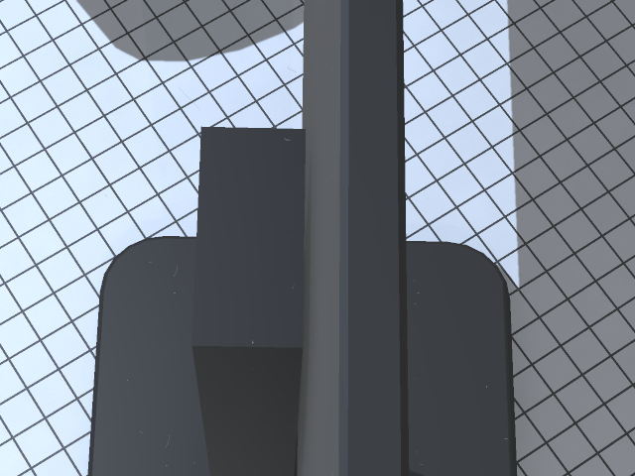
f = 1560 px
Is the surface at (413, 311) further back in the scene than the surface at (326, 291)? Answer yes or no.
yes
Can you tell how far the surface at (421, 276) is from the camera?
25.6 in
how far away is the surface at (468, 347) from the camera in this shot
25.1 in
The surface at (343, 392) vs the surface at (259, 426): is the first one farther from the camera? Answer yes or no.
no
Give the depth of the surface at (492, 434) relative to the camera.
24.6 in
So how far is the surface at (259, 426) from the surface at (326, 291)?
7.4 in
